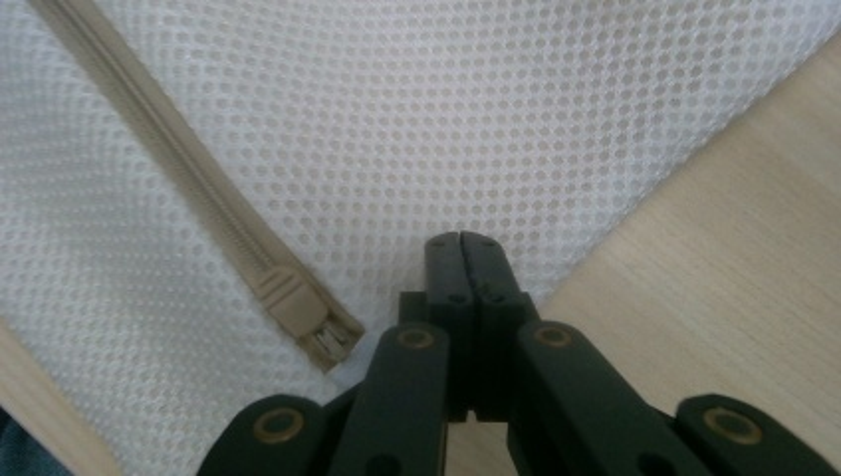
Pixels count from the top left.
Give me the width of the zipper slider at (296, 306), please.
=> 10 millimetres
